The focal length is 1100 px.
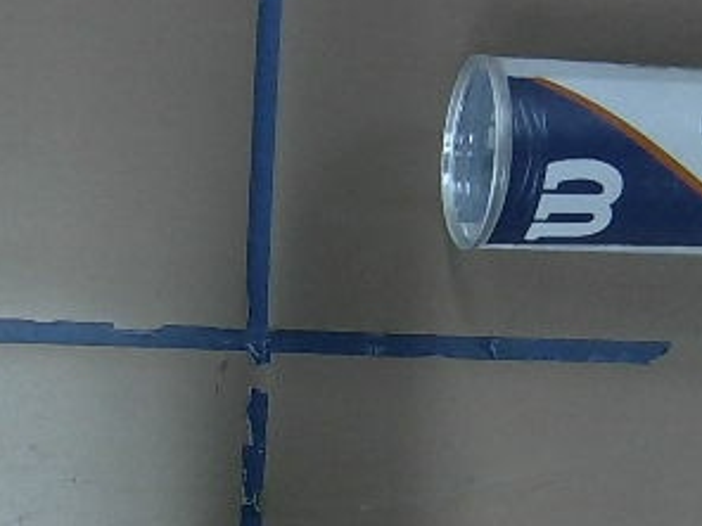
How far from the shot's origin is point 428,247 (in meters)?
0.491

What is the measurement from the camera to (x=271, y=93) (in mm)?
477

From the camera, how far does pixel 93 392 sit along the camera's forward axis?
0.465 meters

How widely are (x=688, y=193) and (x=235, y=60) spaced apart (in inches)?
7.43

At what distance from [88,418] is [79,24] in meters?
0.167

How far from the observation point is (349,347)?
0.485m

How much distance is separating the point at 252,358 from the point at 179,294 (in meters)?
0.043

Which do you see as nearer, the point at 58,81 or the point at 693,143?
the point at 693,143

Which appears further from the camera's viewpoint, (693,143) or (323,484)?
(323,484)

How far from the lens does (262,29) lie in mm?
475

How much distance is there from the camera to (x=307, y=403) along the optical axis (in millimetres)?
482

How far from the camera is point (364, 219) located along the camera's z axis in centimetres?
48.5

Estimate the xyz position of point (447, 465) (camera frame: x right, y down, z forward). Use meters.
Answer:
(0.043, 0.091, 0.494)

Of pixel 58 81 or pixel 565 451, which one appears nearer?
pixel 58 81

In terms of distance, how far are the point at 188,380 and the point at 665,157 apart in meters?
0.210

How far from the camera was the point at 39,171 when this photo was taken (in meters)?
0.459

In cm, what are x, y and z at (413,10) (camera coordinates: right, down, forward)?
(2.6, -10.7, 48.7)

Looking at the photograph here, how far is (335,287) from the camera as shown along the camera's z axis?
19.04 inches

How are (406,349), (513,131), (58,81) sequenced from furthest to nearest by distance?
(406,349)
(58,81)
(513,131)

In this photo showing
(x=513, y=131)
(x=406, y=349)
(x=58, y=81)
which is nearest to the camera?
(x=513, y=131)

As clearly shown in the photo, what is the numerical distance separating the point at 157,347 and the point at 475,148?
0.158 m

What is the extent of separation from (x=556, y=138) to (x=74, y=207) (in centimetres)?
19.7

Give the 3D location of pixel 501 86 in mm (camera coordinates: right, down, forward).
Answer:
(55, -64, 423)
